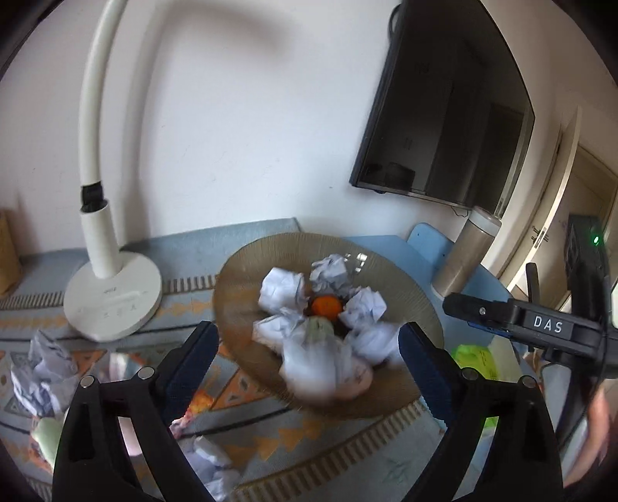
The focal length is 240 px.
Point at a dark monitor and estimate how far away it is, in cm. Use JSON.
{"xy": [444, 116], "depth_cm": 30.8}
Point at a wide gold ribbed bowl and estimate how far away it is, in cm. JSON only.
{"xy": [240, 278], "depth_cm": 27.0}
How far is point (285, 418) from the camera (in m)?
0.194
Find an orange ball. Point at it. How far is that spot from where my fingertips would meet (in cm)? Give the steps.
Where the fingertips would meet: at (306, 319), depth ≈ 13.1 cm
Orange ball: at (326, 305), depth ≈ 29.7 cm
Forward = object depth - fingertip depth = 29.7 - 13.1 = 16.6 cm
Right of the fingertips ≈ 2.6 cm
Down from the fingertips ≈ 2.6 cm
Distance = √(forward² + right² + down²) = √(16.6² + 2.6² + 2.6²) = 17.0 cm
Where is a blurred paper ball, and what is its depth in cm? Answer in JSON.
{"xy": [317, 367], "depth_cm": 18.8}
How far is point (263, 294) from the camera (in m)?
0.272
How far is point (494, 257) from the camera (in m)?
1.522
